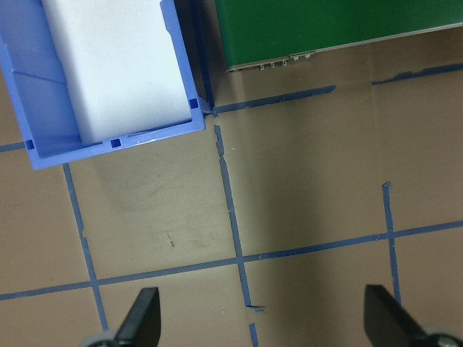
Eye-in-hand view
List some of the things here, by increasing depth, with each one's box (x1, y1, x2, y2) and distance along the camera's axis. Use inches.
green board: [216, 0, 463, 70]; 16.1 in
blue plastic bin: [0, 0, 207, 170]; 16.5 in
white foam sheet: [43, 0, 192, 145]; 18.9 in

